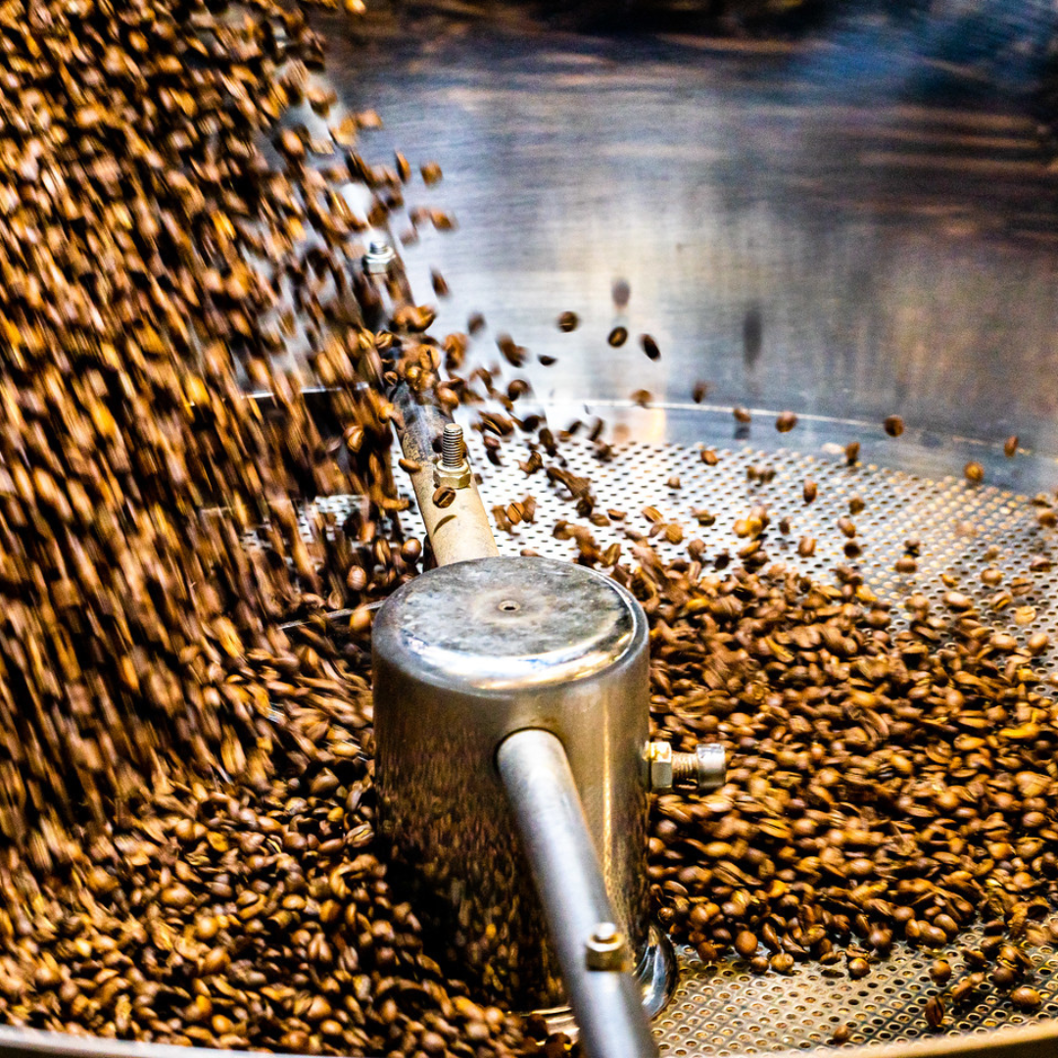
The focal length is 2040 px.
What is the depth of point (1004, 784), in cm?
91.7
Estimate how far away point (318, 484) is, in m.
0.99
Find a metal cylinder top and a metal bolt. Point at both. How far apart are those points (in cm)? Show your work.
Metal cylinder top: pixel (506, 623), depth: about 78.2 cm
Metal bolt: pixel (687, 767), depth: about 81.3 cm
Offset across the image: about 9.2 cm
Depth offset = 81.3 - 78.2 = 3.1 cm
Straight-line distance = sqrt(offset across the image^2 + depth offset^2) = sqrt(9.2^2 + 3.1^2) = 9.7 cm
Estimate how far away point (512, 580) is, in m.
0.82
